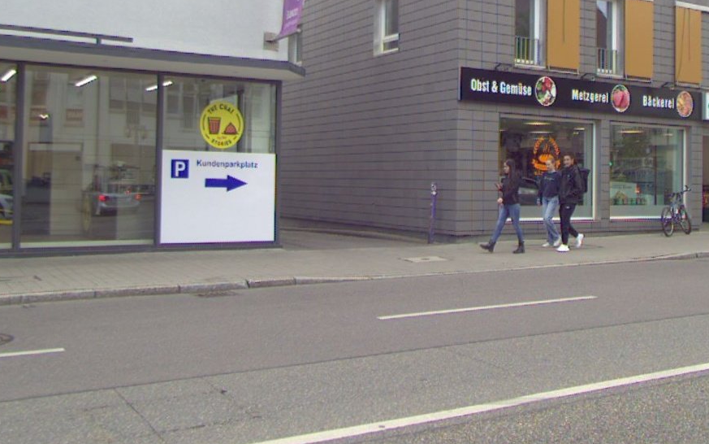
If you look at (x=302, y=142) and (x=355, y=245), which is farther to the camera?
(x=302, y=142)

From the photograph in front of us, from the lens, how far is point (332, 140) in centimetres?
2054

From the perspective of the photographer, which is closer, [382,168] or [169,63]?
[169,63]

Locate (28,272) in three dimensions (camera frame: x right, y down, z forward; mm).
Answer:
(-4132, 603, 10336)

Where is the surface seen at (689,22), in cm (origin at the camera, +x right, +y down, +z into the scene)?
(840, -479, 1952)

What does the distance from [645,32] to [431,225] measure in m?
7.21

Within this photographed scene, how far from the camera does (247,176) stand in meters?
14.4

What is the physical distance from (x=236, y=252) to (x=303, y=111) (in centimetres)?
955

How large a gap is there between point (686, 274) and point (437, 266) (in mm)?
3486

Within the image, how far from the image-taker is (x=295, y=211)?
2257 centimetres

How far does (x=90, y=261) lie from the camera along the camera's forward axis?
11.3 metres

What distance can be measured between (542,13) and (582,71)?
1644mm

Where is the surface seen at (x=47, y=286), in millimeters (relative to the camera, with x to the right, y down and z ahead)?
(-3538, 699, 9400)

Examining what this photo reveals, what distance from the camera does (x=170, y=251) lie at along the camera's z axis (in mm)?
12812

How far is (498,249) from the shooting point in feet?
46.6

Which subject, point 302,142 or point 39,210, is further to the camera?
point 302,142

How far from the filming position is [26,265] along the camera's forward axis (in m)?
11.0

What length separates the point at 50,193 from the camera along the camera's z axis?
1660 cm

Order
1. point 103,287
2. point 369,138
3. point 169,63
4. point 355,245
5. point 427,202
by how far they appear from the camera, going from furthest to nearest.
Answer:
point 369,138 → point 427,202 → point 355,245 → point 169,63 → point 103,287

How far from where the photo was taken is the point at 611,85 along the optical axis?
1824cm

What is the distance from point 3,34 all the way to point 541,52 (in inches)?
431

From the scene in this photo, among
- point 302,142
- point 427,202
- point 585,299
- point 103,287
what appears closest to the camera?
point 585,299

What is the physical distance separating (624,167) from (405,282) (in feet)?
41.6
